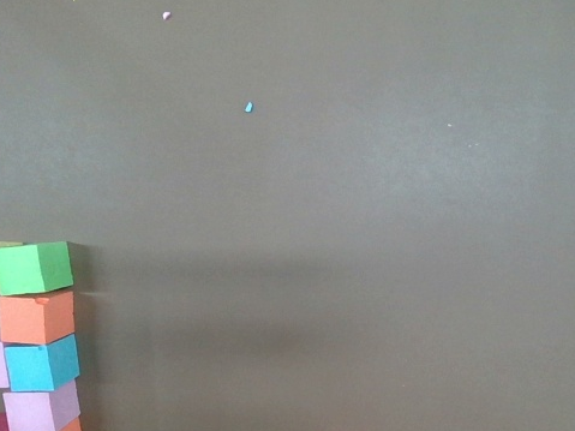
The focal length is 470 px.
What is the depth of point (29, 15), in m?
0.573
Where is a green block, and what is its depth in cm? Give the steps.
Position in the image: (37, 268)
Edges: (29, 245), (35, 292)
Size in pixels = √((35 − 29)² + (292 − 245)²) = 47 px
Physical size ≈ 5.7 cm
Distance = focal length × physical size ÷ size in pixels = 470 × 5.7 ÷ 47 = 57.0 cm
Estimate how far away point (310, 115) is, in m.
0.576
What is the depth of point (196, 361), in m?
0.643
